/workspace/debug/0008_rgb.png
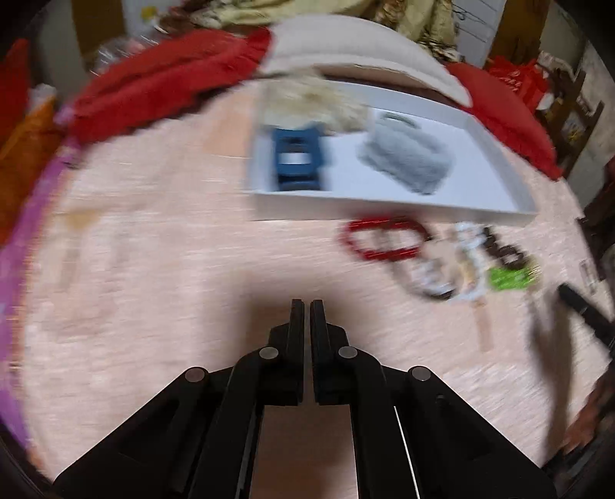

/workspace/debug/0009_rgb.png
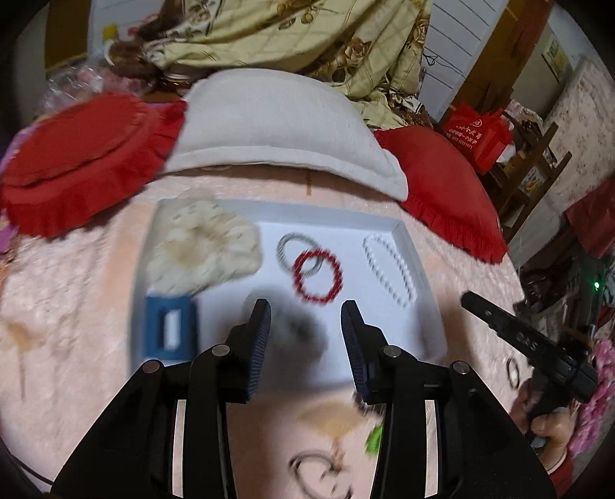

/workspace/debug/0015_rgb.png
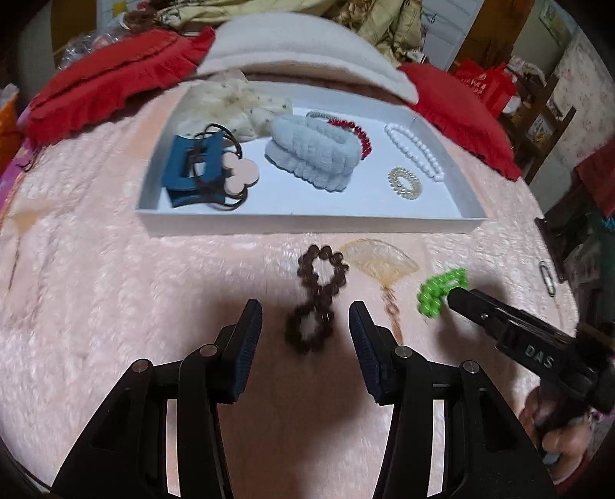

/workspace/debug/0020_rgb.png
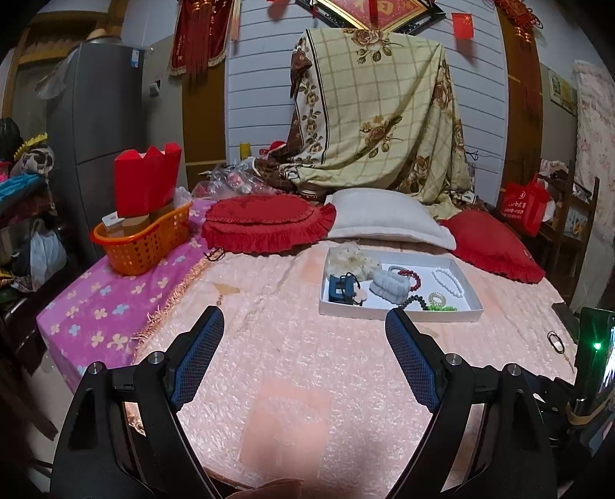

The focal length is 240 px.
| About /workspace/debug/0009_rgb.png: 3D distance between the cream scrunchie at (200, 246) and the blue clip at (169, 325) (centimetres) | 8.7 |
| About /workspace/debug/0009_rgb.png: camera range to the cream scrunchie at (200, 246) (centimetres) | 22.5 |
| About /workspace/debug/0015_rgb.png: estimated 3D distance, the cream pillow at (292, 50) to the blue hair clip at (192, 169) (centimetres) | 28.2 |
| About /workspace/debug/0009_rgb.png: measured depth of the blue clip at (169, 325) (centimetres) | 19.7 |
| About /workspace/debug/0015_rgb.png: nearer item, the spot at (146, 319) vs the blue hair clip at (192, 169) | spot at (146, 319) |
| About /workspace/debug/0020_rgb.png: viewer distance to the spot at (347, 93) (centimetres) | 98.8 |
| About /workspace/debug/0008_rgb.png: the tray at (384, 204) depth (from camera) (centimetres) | 17.1 |
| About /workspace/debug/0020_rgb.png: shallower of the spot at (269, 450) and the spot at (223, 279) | spot at (269, 450) |
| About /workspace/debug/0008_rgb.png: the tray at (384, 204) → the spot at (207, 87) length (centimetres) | 25.6 |
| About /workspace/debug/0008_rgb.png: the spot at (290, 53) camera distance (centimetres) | 27.3 |
